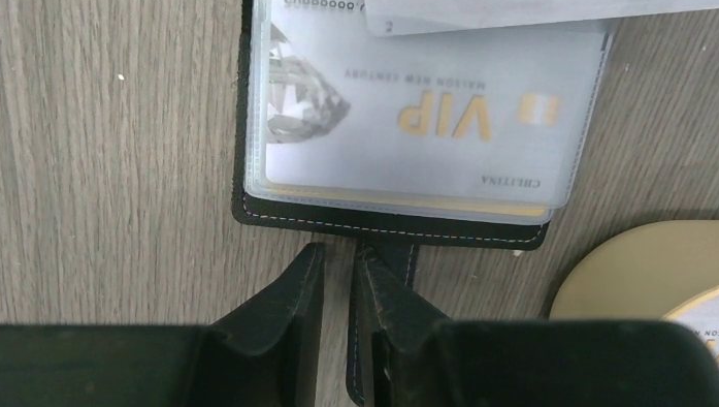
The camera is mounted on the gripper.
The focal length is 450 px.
Checking: how far is point (x=413, y=35) from my camera right now?
11.6 centimeters.
Of point (x=261, y=83) and point (x=172, y=239), which sits deeper in the scene?
Point (x=172, y=239).
Work out how far the silver VIP credit card at (x=420, y=116) is from the camera's viewpoint.
12.3 centimeters.
In terms of depth, which comes first from the camera: point (x=395, y=20) or point (x=88, y=196)?
Point (x=395, y=20).
What's the depth to point (x=540, y=52)?
12.0 centimeters.
Point (x=646, y=252): more than 32 centimeters from the lens or not?
No.
